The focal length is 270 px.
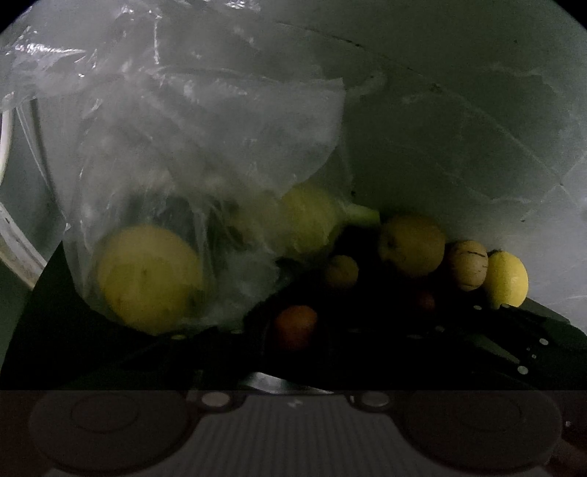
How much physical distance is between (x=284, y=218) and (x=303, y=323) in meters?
0.057

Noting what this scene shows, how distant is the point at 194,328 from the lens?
0.132 metres

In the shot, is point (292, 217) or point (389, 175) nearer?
point (292, 217)

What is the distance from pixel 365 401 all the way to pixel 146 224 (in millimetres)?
115

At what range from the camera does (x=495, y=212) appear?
20.3 cm

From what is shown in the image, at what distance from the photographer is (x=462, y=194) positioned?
0.199 metres

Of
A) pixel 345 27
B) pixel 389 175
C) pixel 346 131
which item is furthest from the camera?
pixel 389 175

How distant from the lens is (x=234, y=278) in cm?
14.3

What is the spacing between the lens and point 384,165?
0.647 ft

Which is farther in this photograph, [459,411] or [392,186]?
[392,186]

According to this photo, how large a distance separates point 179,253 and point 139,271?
2.1 cm

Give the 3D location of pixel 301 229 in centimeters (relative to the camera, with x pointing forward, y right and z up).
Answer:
(15.7, 0.2, 1.1)

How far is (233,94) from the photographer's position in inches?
3.30

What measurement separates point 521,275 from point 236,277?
269 millimetres

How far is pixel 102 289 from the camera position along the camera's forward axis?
0.376 feet

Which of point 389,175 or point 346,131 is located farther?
point 389,175

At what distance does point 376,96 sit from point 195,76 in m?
0.121

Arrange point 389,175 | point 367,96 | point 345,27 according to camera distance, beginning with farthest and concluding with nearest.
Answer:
point 389,175 > point 367,96 > point 345,27

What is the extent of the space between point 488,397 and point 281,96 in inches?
4.56

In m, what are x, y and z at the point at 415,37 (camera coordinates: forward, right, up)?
(0.114, 0.069, 0.125)

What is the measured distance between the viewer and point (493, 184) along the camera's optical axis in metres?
0.182

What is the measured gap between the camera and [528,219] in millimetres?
197

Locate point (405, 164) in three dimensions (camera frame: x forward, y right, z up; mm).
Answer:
(192, 82, 65)
